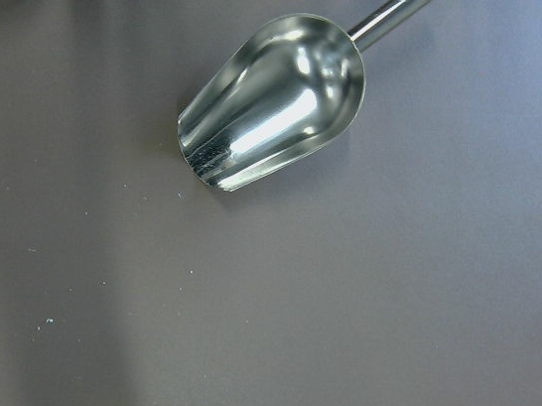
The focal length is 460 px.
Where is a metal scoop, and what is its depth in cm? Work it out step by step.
Location: (289, 89)
Endpoints: (257, 32), (349, 123)
Size in the image = √((349 - 257)² + (123 - 32)²) = 129 px
Real size ≈ 9.5 cm
Depth = focal length × real size / size in the image = 460 × 9.5 / 129 = 33.9 cm
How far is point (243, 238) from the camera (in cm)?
37.3
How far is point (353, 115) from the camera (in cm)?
34.2
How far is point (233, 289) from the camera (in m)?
0.37
